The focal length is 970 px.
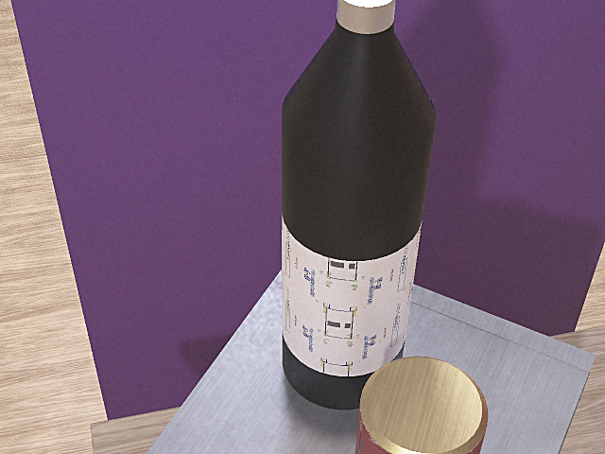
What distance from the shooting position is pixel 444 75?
1.17 metres

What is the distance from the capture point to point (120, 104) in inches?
42.69

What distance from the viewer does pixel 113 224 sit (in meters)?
1.21

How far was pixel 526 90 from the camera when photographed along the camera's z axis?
3.987ft

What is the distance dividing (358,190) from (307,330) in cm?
13.7

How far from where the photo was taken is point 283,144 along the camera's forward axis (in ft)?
1.82

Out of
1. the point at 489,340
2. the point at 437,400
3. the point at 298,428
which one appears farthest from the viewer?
the point at 489,340

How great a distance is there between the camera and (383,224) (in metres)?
0.56

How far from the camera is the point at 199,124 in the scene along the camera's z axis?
113.1cm

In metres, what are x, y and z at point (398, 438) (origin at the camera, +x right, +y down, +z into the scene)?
(0.054, 0.118, 0.542)

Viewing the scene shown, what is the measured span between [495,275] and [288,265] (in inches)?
35.77

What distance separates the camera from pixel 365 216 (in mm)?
549

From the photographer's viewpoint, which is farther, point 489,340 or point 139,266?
point 139,266

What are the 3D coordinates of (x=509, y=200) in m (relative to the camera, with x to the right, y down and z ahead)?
(0.289, -0.036, 1.355)

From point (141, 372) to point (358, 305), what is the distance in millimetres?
885

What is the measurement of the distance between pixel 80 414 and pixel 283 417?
1241 millimetres

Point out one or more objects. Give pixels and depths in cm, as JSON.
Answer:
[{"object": "bottle", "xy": [352, 205], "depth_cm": 54.3}]
